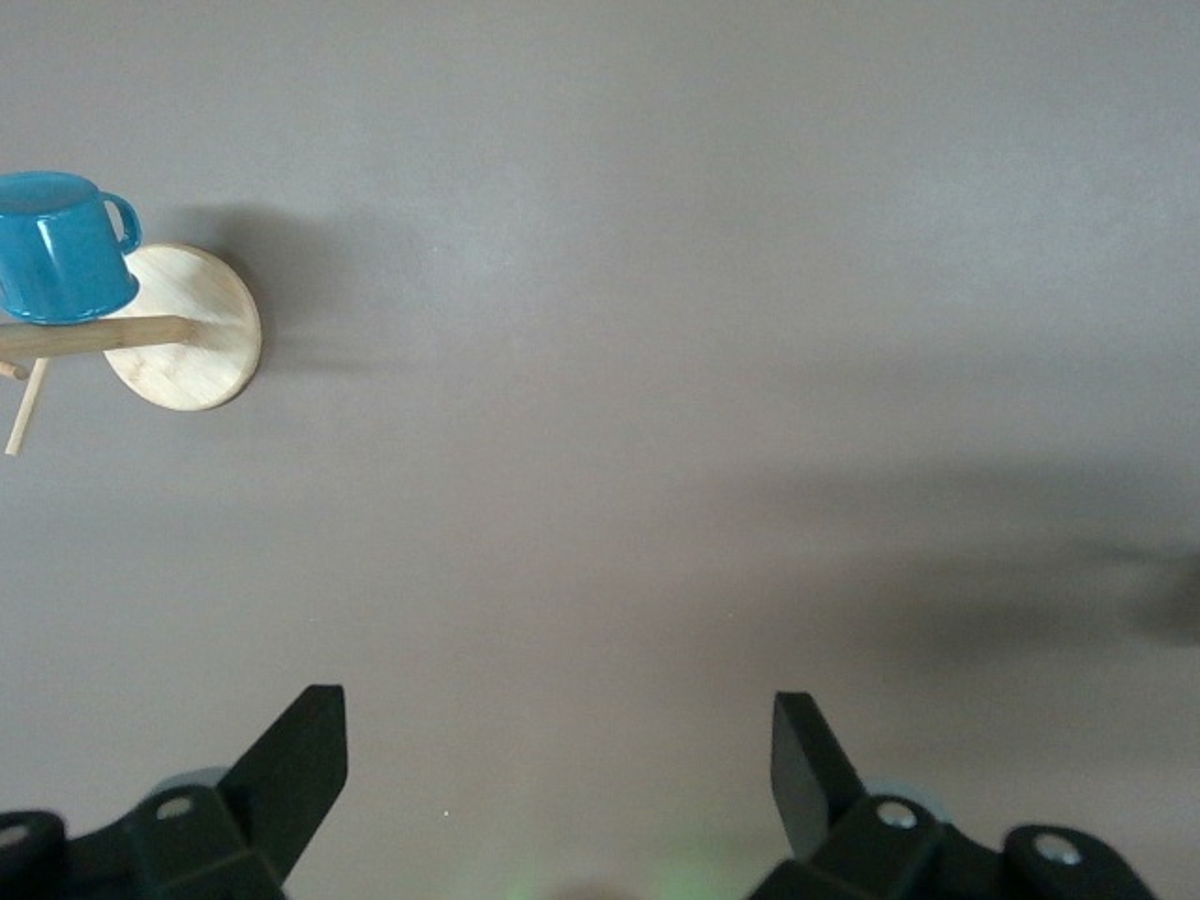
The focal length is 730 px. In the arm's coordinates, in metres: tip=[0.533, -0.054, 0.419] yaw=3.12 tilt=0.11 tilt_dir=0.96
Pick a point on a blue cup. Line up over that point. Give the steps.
Blue cup: at (64, 272)
Where the gripper would land: (625, 441)
Error right in the image: about -0.329 m
Error up in the image: about 0.128 m
Image right, in the arm's axes = (cos(yaw), sin(yaw)) = (cos(3.12), sin(3.12)) = (-1.000, 0.022)
Image up, in the arm's axes = (-sin(yaw), cos(yaw)) = (-0.022, -1.000)
Move = error right * image right + error up * image up = -0.329 * (-1.000, 0.022) + 0.128 * (-0.022, -1.000) = (0.326, -0.135) m
Target = tip + move = (0.533, -0.054) + (0.326, -0.135) = (0.859, -0.189) m
Distance to move = sqrt(0.326^2 + (-0.135)^2) = 0.353 m
Lined up to begin with (within 0.02 m)? 0.353 >= 0.02, so no
